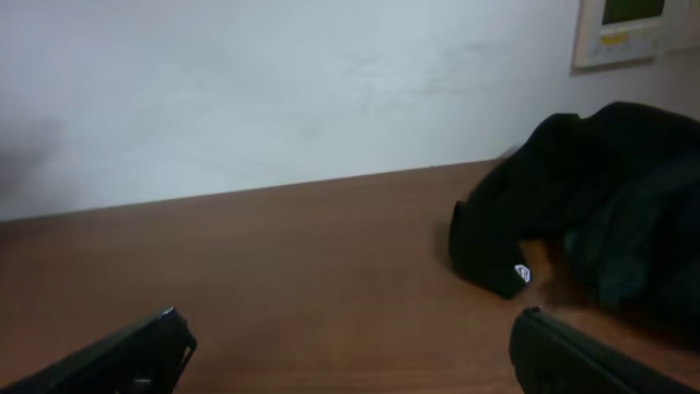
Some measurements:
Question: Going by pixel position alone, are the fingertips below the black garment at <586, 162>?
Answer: Yes.

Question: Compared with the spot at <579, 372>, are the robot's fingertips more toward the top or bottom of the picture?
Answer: Top.

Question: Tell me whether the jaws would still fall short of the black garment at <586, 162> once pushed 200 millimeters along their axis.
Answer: Yes.

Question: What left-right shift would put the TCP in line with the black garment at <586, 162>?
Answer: 26.7 centimeters to the right.

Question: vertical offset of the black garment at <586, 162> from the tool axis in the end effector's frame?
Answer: 5.8 centimeters down.

